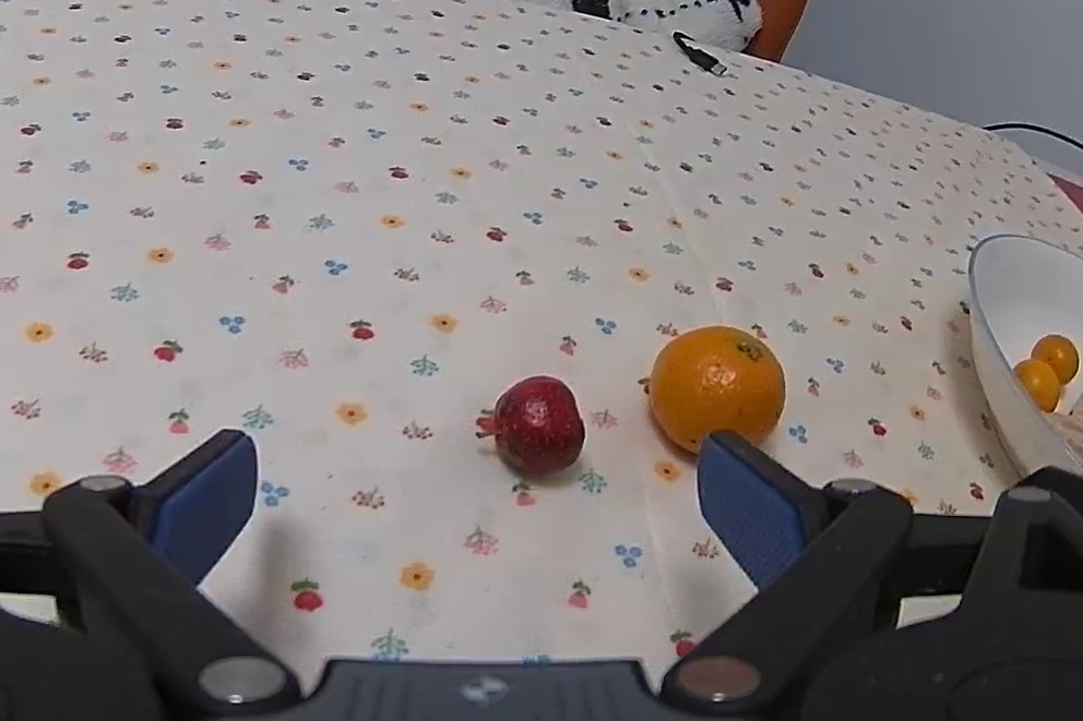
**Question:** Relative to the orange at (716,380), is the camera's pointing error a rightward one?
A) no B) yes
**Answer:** A

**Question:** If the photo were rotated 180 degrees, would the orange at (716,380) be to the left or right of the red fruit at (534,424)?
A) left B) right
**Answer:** A

